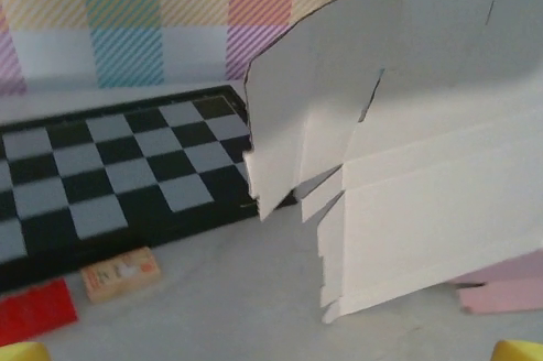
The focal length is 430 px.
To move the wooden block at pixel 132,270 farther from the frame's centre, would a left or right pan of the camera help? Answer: right
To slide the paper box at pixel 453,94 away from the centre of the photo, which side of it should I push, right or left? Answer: left
